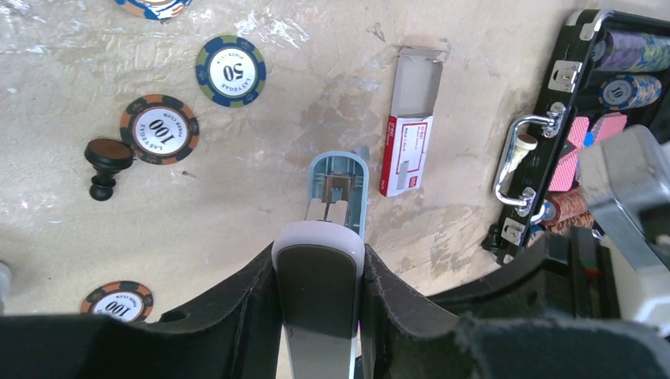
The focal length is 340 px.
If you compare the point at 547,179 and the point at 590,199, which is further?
the point at 547,179

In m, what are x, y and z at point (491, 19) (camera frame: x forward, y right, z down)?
(0.285, 0.128, -0.147)

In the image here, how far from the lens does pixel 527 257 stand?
0.563ft

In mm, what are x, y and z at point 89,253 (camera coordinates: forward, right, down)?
(197, -147, 36)

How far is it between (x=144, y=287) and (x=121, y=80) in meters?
0.131

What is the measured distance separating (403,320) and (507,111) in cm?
34.3

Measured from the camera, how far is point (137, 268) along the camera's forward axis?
216 millimetres

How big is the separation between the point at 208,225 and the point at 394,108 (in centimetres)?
16.3

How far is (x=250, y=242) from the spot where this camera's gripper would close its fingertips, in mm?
121

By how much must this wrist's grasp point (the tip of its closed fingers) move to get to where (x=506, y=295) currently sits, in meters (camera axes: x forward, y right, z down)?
(0.021, 0.091, 0.027)

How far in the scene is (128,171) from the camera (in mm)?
190

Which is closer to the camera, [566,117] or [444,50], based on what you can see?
[444,50]

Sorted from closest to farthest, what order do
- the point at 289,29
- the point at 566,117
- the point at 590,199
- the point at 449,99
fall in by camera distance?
the point at 590,199
the point at 289,29
the point at 449,99
the point at 566,117

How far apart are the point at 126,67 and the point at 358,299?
0.161 m

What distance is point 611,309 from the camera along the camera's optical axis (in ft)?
0.449

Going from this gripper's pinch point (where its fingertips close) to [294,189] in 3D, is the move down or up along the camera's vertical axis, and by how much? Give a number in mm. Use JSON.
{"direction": "up", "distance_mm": 26}

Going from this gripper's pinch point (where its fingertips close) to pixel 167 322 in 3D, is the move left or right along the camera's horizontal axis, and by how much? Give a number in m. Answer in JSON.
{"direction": "left", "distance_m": 0.026}

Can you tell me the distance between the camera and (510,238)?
1.347 ft

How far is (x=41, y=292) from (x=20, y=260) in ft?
0.079

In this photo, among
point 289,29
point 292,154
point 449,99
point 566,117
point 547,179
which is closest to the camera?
point 289,29

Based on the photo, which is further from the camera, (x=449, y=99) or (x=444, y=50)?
(x=449, y=99)

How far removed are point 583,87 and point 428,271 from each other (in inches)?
9.75

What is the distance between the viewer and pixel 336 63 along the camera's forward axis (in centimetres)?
22.8

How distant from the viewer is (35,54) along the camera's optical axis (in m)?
0.151

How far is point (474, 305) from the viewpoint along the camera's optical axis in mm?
184

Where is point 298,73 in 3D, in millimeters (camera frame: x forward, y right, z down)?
(218, -27, -76)

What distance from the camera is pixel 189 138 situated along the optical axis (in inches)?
7.76
